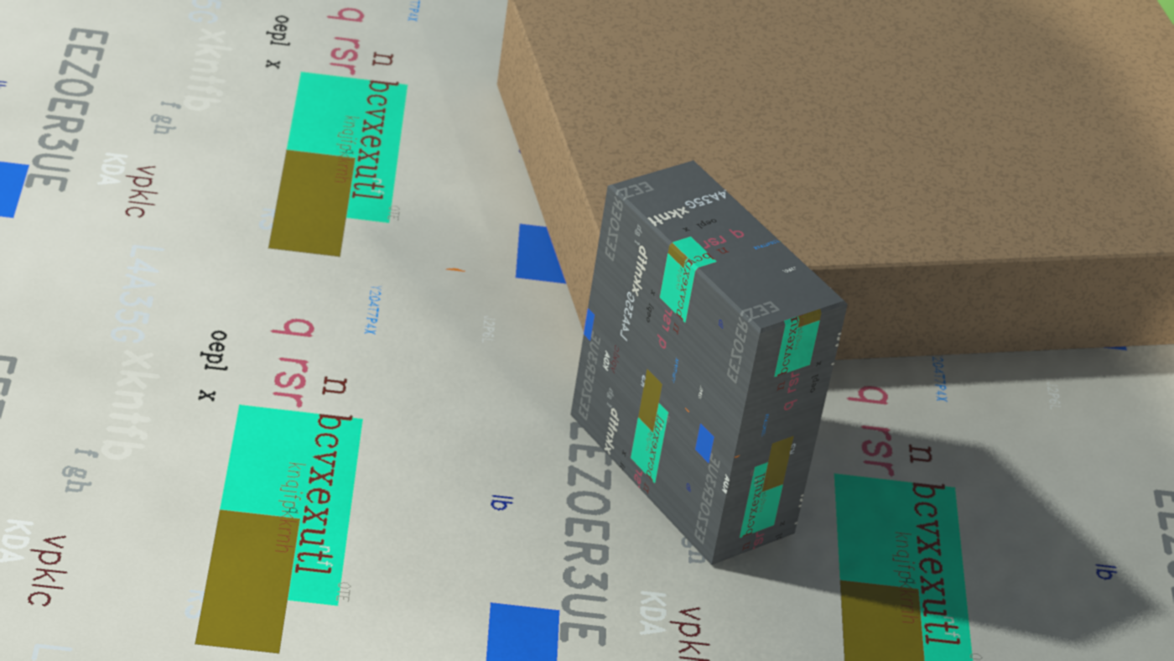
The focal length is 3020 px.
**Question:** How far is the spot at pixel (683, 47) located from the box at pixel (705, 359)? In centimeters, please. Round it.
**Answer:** 19

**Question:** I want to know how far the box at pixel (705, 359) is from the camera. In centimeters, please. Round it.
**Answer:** 79

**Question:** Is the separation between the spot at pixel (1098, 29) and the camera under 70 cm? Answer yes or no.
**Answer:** no

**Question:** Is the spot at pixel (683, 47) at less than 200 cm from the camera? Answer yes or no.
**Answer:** yes

